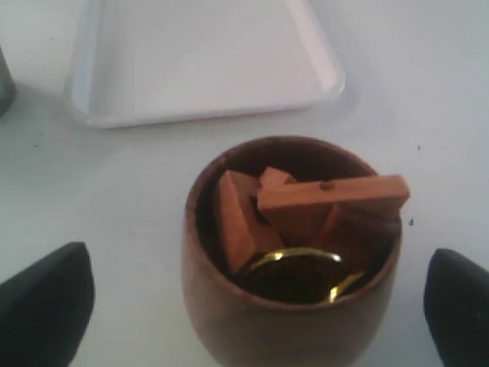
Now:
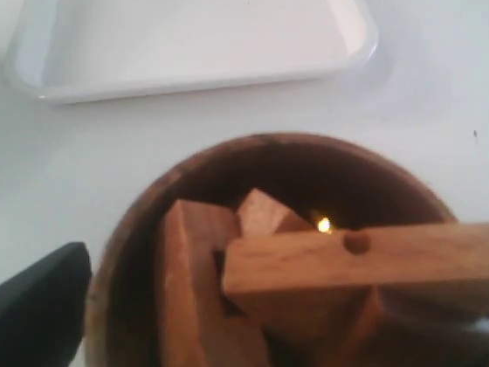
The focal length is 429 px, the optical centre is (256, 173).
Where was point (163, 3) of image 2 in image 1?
[180, 52]
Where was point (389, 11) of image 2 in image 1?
[354, 59]
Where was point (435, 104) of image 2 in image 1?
[387, 127]
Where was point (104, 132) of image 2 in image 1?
[143, 148]
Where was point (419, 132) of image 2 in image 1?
[376, 147]
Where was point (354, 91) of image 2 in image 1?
[328, 118]
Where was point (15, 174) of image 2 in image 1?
[79, 178]
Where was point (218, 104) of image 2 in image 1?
[227, 127]
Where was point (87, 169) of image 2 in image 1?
[133, 174]
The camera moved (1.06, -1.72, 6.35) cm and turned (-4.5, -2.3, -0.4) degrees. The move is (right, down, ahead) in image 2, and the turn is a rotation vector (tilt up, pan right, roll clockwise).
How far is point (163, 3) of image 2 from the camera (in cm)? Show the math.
Same point in image 1: (180, 52)
Lens distortion: small
Corrected for the turn = (180, 52) rotated by (4.5, 2.3, 0.4) degrees = (197, 15)
Shift in x = 197 - 163 = 34 px
Pixels from centre = 197 - 256 = -59 px
Depth = (focal length * move right - pixels from centre * move ahead) / shift = (429 * 1.06 - (-59) * 6.35) / 34 = (454.74 - (-374.65)) / 34 = 829.39 / 34 = 24.4 cm
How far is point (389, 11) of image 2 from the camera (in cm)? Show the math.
Same point in image 1: (354, 59)
Lens distortion: small
Corrected for the turn = (354, 59) rotated by (4.5, 2.3, 0.4) degrees = (376, 21)
Shift in x = 376 - 389 = -13 px
Pixels from centre = 376 - 256 = 120 px
Depth = (focal length * move right - pixels from centre * move ahead) / shift = (429 * 1.06 - 120 * 6.35) / (-13) = (454.74 - 762) / (-13) = -307.26 / (-13) = 23.6 cm
